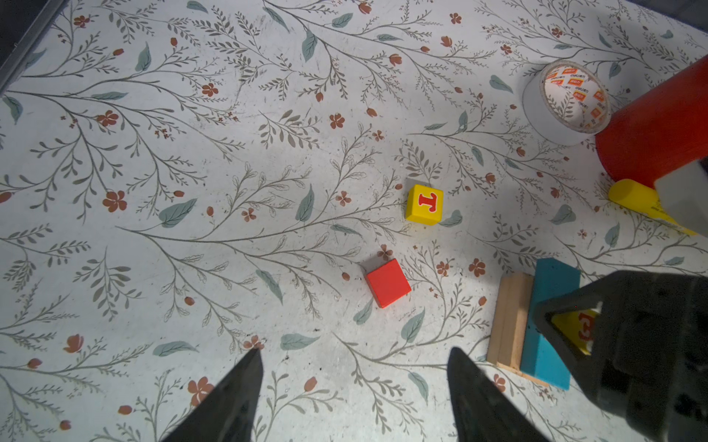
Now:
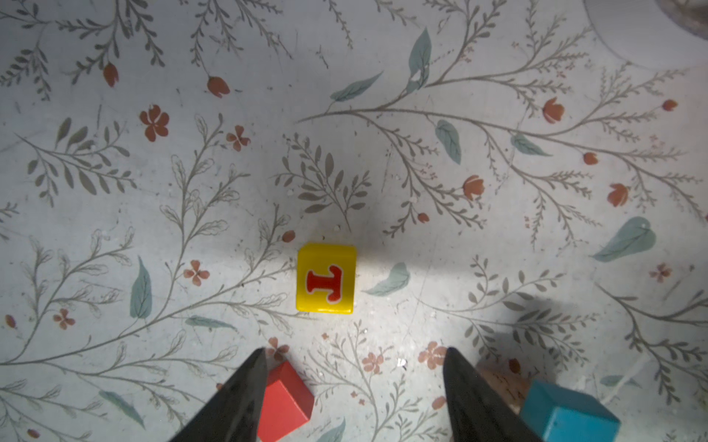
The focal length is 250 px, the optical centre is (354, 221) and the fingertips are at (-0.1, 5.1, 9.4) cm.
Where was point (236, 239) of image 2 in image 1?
[369, 183]
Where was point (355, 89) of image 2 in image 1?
[435, 126]
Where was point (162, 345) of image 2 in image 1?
[311, 241]
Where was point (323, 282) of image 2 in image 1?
[427, 200]
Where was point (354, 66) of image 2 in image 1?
[435, 117]
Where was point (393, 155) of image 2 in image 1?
[452, 157]
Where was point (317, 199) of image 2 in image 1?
[415, 170]
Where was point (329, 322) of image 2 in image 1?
[417, 238]
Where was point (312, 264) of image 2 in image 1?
[422, 191]
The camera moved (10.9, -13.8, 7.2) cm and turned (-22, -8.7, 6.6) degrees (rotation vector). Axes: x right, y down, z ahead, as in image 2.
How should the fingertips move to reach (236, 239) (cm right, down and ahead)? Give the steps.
Same point in image 1: (369, 183)
Lens distortion: small
Without the rotation = (369, 183) rotated by (22, 8.7, -6.6) degrees = (402, 66)
Disparity in y = 66 − 239 = -173 px
Pixels from centre = 66 − 221 = -155 px
Depth = (focal length × move down − pixels from centre × move ahead) / disparity = (250 × (-13.8) − (-155) × 7.2) / (-173) = (-3450 − (-1116)) / (-173) = -2334 / (-173) = 13.5 cm
Right of the camera = (x − centre x) × depth / focal length = (236 − 354) × 13.5 / 250 = -6.4 cm
Down from the camera = (y − centre y) × depth / focal length = (239 − 221) × 13.5 / 250 = 1.0 cm
From the fingertips = (right, down, depth) − fingertips = (-6.4, 1.0, 13.5) − (-0.1, 5.1, 9.4) = (-6.3, -4.1, 4.1) cm
Is that point where the fingertips would close? no
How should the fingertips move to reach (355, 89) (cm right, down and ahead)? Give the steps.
Same point in image 1: (435, 126)
Lens distortion: small
Without the rotation = (435, 126) rotated by (22, 8.7, -6.6) degrees = (489, -41)
Disparity in x = 489 − 355 = 134 px
Pixels from centre = 489 − 354 = 135 px
Depth = (focal length × move right − pixels from centre × move ahead) / disparity = (250 × 10.9 − 135 × 7.2) / 134 = (2725 − 972) / 134 = 1753 / 134 = 13.1 cm
Right of the camera ≈ 0.1 cm
Down from the camera ≈ -6.5 cm
From the fingertips = (right, down, depth) − fingertips = (0.1, -6.5, 13.1) − (-0.1, 5.1, 9.4) = (0.2, -11.6, 3.7) cm
Is that point where the fingertips would close? no
